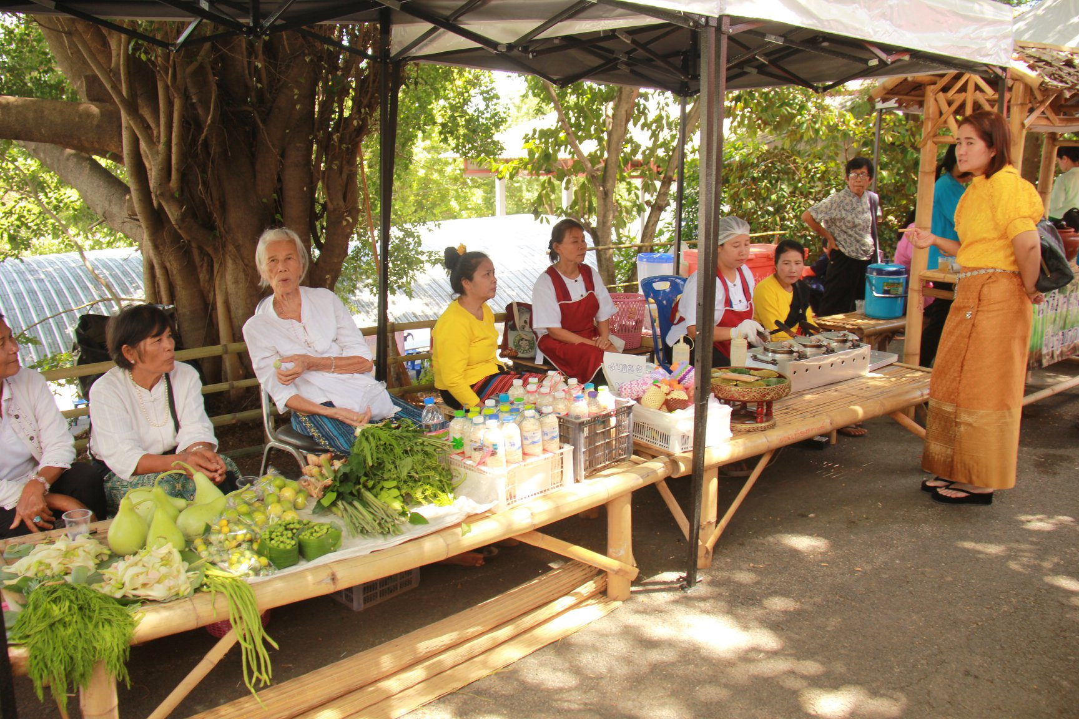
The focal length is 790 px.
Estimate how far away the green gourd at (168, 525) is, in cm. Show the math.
Edges: (155, 505), (184, 549)
Physical size ≈ 16.8 cm
Size in pixels = √((184 − 155)² + (549 − 505)²) = 53 px
Depth = focal length × physical size / size in pixels = 790 × 16.8 / 53 = 250.4 cm
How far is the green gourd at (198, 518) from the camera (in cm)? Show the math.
Edges: (180, 530), (226, 498)
Physical size ≈ 18.9 cm
Size in pixels = √((226 − 180)² + (530 − 498)²) = 56 px
Depth = focal length × physical size / size in pixels = 790 × 18.9 / 56 = 266.6 cm
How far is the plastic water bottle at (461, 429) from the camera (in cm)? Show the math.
Edges: (462, 409), (454, 453)
Physical size ≈ 17.8 cm
Size in pixels = √((462 − 454)² + (453 − 409)²) = 45 px
Depth = focal length × physical size / size in pixels = 790 × 17.8 / 45 = 312.5 cm
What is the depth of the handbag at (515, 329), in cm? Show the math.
Edges: (520, 302), (517, 357)
Physical size ≈ 37.8 cm
Size in pixels = √((520 − 517)² + (357 − 302)²) = 55 px
Depth = focal length × physical size / size in pixels = 790 × 37.8 / 55 = 542.9 cm
